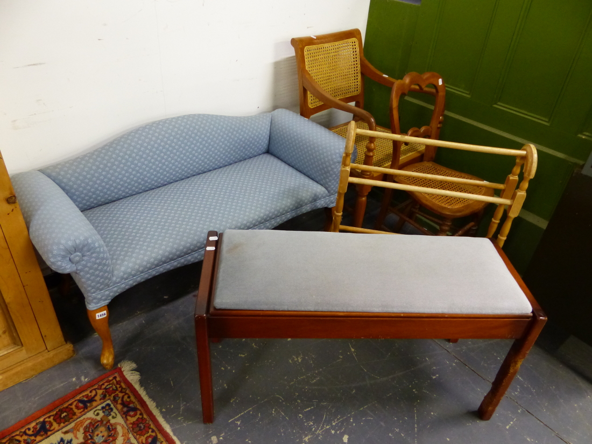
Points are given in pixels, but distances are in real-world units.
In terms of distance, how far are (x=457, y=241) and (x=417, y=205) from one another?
33.5 inches

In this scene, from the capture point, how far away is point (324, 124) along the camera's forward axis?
114 inches

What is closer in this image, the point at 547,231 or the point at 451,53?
the point at 547,231

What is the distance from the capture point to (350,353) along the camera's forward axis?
6.19ft

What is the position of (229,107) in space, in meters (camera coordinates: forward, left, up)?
(2.37, 0.36, 0.62)

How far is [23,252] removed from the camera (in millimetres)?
1505

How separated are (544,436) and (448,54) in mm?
1845

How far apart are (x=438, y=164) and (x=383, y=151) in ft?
1.13

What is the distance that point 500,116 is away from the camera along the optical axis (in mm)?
2219

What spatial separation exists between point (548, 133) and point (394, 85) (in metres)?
0.76

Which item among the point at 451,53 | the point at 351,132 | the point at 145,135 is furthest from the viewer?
the point at 451,53

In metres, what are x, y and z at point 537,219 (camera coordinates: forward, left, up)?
(2.20, -1.21, 0.01)

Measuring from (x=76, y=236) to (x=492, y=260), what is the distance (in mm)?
1403

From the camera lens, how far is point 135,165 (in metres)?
1.97

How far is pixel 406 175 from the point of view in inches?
68.5

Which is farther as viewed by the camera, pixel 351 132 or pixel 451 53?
pixel 451 53

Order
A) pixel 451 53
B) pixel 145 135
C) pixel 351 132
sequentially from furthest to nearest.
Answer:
pixel 451 53 → pixel 145 135 → pixel 351 132

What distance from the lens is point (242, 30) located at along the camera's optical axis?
2.20 meters

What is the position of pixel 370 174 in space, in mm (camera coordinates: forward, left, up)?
(2088, -353, 226)

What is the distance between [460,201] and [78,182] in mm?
1723

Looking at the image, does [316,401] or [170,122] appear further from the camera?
[170,122]

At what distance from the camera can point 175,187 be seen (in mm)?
2068

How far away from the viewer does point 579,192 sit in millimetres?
1711
